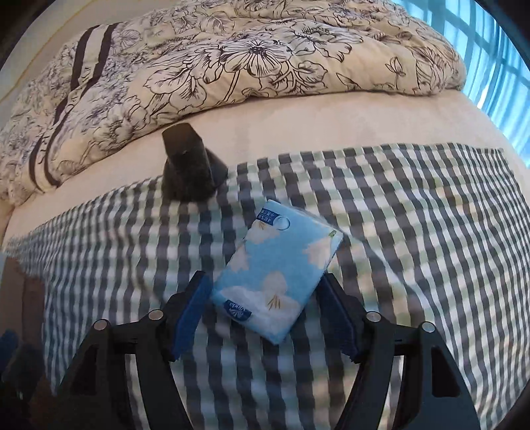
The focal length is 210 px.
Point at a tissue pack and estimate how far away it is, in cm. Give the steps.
Pixel: (273, 274)
Endpoints: (239, 246), (313, 291)
Span in the image = √((313 − 239)² + (291 − 246)²) = 87 px
True span ≈ 4.8 cm
Depth = focal length × true span / span in the image = 210 × 4.8 / 87 = 11.6 cm
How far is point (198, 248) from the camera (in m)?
0.143
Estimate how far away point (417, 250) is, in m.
0.114
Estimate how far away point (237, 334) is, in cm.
10.9
